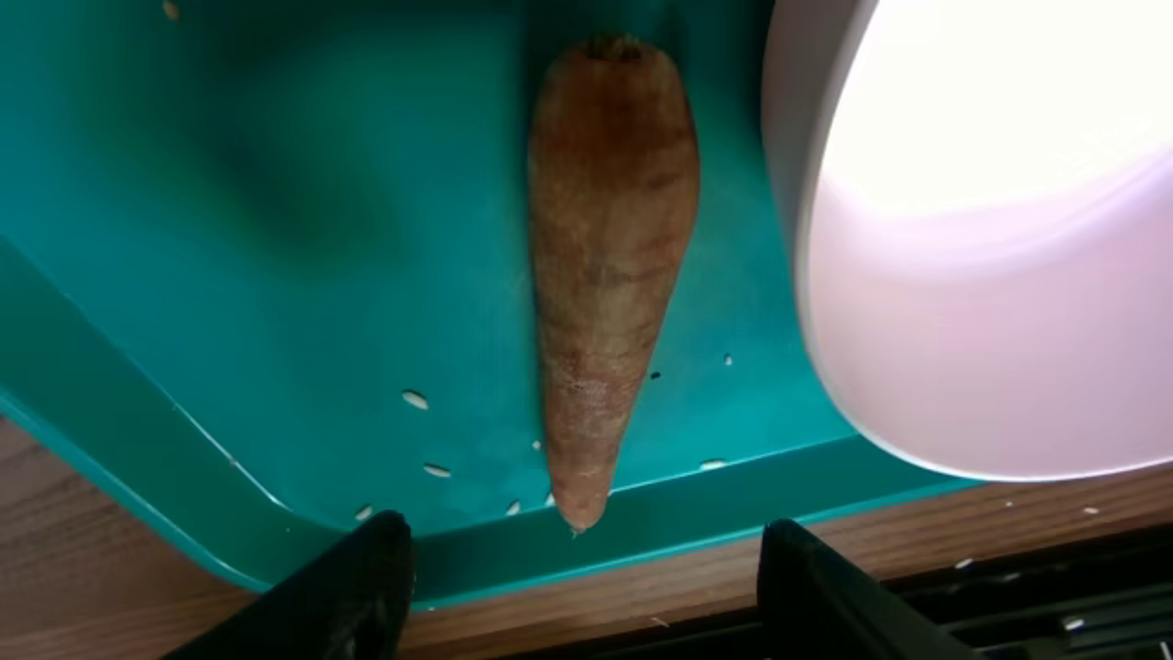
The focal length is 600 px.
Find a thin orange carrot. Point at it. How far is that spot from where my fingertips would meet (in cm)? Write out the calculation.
Where the fingertips would meet: pixel (583, 543), depth ≈ 9.5 cm
Thin orange carrot: pixel (611, 275), depth ≈ 8.9 cm
Ahead = object depth - fingertip depth = 8.9 - 9.5 = -0.6 cm
Right of the fingertips ≈ 0.4 cm
Down from the fingertips ≈ -4.2 cm
Distance = √(ahead² + right² + down²) = √((-0.6)² + 0.4² + (-4.2)²) = 4.3 cm
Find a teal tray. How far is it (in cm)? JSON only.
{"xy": [275, 275], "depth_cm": 11.5}
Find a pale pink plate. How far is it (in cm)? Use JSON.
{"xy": [990, 239], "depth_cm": 11.9}
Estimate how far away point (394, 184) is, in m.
0.106
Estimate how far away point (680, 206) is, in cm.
8.4
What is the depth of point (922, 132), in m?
0.106
